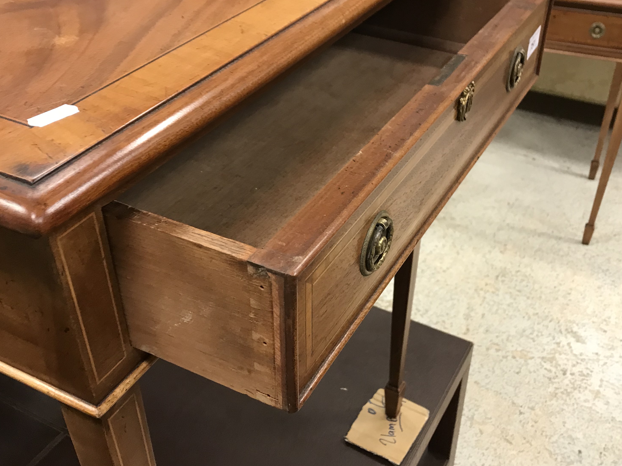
Q1. What's the depth to the spot at pixel (170, 28)?
1. 195 mm
2. 863 mm
3. 410 mm
A1. 2. 863 mm

Q2. does the camera sit more than 500 mm from the drawer front at (408, 206)
1. Yes
2. No
A2. 1. Yes

Q3. Give the depth of the cardboard tag at (387, 429) relative to the camera.
1. 1315 mm
2. 2502 mm
A3. 1. 1315 mm

Q4. distance from camera to the table frieze drawer at (321, 187)?
1. 8662 mm
2. 4226 mm
3. 2062 mm
4. 1006 mm
A4. 4. 1006 mm

Q5. Judging from the image, how far is the drawer front at (408, 206) from the cardboard tag at (387, 429)?
1. 1009 mm
2. 498 mm
A5. 2. 498 mm

